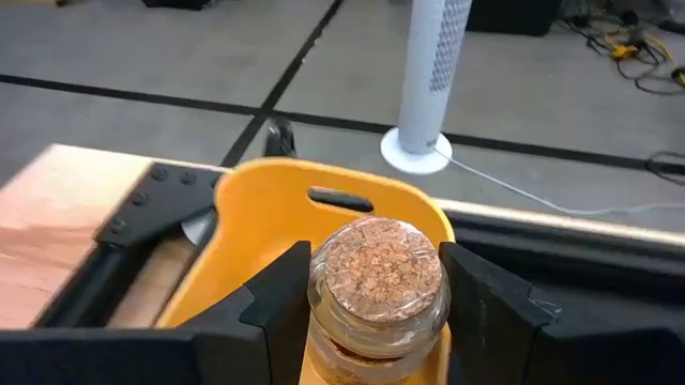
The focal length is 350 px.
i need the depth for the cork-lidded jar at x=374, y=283 Depth: 0.085 meters.
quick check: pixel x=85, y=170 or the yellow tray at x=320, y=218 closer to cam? Going with the yellow tray at x=320, y=218.
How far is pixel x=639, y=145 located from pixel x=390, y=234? roughly 1.857 meters
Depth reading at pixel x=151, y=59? That's 2.047 meters.
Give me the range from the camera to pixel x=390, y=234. Looks like 0.093 meters.
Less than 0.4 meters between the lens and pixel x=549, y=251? yes
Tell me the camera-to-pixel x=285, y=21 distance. 2.329 meters.
